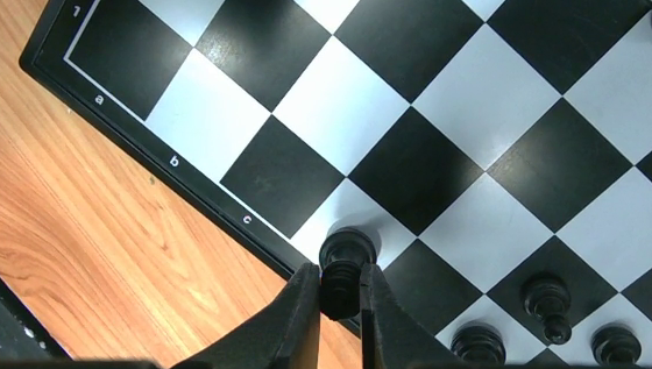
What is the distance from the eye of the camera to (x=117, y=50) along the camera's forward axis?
168 millimetres

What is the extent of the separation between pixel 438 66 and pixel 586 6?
4.3cm

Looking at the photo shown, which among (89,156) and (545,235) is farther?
(89,156)

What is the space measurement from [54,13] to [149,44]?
0.107 feet

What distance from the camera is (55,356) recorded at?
0.789ft

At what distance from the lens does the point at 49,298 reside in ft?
0.75

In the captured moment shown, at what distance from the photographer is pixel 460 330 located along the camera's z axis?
0.576 ft

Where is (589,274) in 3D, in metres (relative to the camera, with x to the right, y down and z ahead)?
(0.088, 0.030, 0.159)

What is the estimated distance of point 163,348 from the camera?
0.23 meters

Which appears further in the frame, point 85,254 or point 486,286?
point 85,254

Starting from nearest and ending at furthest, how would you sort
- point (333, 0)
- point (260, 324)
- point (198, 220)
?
point (260, 324) → point (333, 0) → point (198, 220)

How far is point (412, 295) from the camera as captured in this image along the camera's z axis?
175mm

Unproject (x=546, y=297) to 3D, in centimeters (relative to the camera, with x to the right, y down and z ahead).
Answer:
(7.2, 3.7, 15.6)

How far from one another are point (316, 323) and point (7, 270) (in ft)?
0.59

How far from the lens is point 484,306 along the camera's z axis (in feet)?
0.56

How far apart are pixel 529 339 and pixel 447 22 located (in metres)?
0.11

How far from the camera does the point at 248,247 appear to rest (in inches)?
7.18

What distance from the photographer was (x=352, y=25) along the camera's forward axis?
150 mm

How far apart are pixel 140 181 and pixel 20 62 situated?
0.06 meters

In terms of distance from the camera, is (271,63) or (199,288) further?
(199,288)

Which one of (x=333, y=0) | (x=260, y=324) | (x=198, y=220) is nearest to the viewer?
(x=260, y=324)

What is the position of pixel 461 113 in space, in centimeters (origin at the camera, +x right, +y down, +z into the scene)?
(4.2, -2.2, 15.2)

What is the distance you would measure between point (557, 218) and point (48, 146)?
19.0 cm
